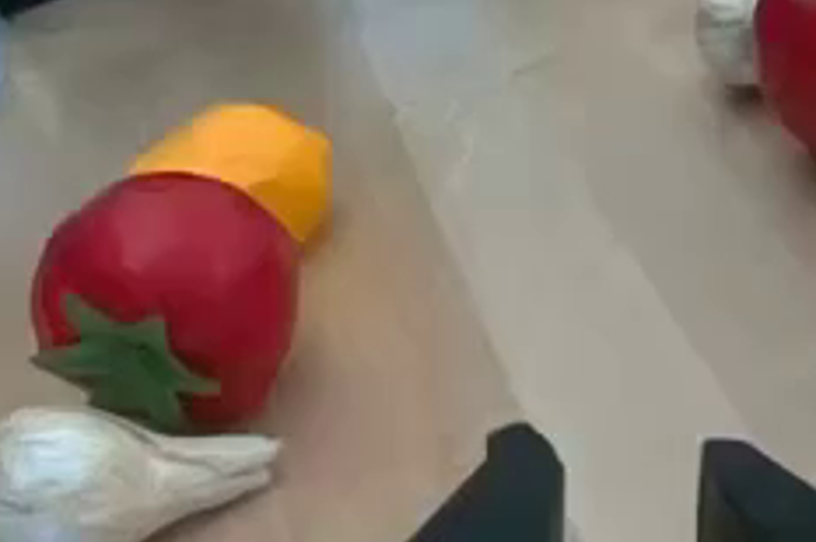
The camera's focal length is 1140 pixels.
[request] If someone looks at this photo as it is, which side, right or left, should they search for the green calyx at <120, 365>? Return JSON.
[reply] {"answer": "left"}
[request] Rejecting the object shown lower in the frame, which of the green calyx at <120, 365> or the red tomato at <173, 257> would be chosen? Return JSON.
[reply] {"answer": "the red tomato"}
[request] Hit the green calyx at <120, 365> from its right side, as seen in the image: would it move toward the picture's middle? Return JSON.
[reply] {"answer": "no"}
